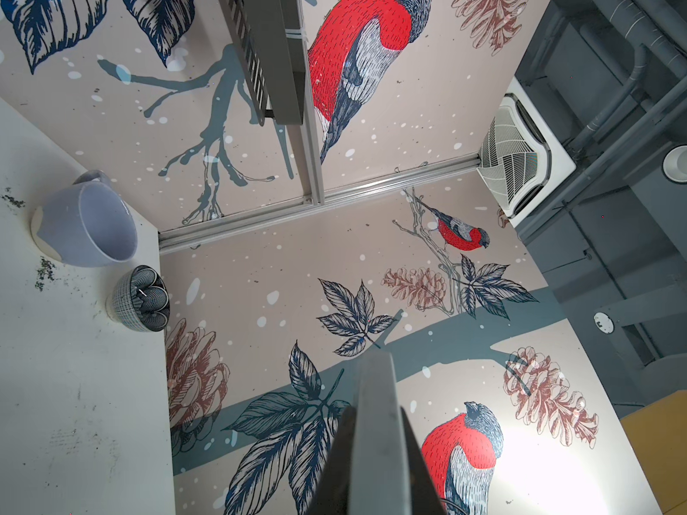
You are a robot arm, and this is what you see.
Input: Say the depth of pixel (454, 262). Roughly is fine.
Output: Roughly 78 cm.
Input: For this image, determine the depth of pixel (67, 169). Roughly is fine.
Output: Estimated at 53 cm.
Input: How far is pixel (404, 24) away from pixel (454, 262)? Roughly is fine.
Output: Close to 52 cm.
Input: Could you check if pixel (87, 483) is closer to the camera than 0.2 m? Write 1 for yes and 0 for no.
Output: 0
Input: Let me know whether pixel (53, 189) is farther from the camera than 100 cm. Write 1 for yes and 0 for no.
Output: 0
